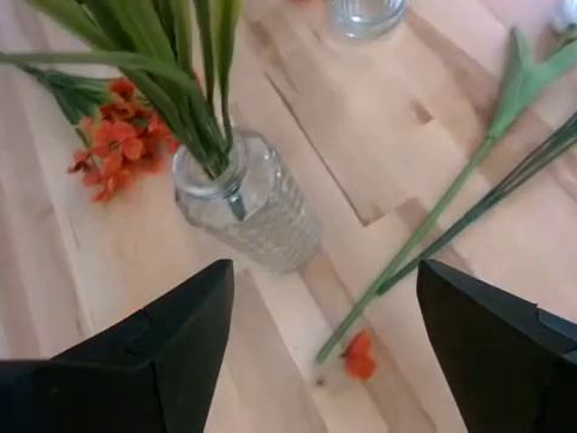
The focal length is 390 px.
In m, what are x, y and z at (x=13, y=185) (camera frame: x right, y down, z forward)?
(-0.255, -0.028, 0.369)

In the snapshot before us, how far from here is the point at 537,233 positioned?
0.807 feet

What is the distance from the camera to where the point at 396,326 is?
0.251 m

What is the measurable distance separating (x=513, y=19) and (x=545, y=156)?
0.384 feet

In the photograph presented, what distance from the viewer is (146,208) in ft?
1.067

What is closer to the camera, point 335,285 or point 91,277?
point 335,285

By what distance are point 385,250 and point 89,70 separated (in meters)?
0.335

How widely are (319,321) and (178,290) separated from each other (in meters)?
0.192

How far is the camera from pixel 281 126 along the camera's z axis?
1.038 ft

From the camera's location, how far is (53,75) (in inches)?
15.44

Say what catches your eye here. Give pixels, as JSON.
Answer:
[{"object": "cut-glass vase", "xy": [247, 211]}]

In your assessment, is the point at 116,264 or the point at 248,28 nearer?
the point at 116,264

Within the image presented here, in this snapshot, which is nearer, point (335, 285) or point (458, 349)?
point (458, 349)

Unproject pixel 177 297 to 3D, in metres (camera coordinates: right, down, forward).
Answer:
(-0.023, 0.017, 0.082)

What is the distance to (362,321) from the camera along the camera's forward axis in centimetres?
25.7

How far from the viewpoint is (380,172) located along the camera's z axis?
284mm

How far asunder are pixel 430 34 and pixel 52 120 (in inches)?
13.90

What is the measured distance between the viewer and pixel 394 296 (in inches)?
10.10
